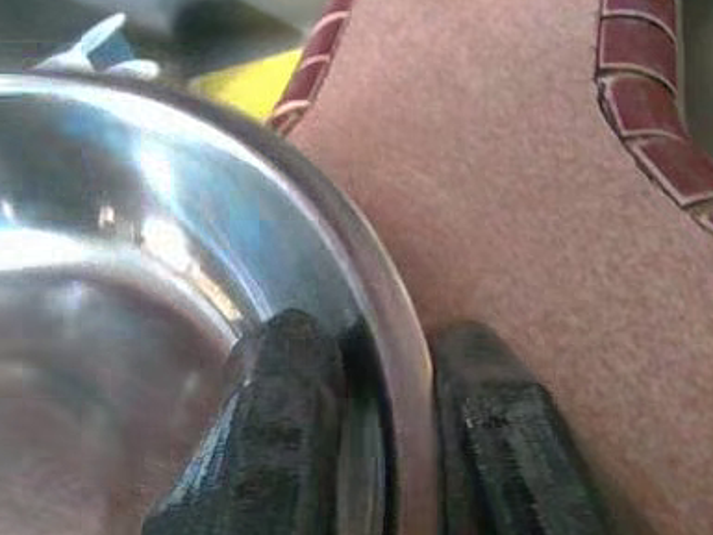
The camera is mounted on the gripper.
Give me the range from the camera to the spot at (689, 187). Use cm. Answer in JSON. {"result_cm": 13.0}
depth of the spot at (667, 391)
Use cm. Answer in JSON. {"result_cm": 10.6}
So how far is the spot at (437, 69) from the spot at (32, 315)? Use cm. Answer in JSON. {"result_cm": 10.5}
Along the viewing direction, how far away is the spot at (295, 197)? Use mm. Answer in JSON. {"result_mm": 116}
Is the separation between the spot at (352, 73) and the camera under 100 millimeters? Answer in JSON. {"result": false}
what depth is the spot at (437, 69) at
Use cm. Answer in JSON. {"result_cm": 17.4}
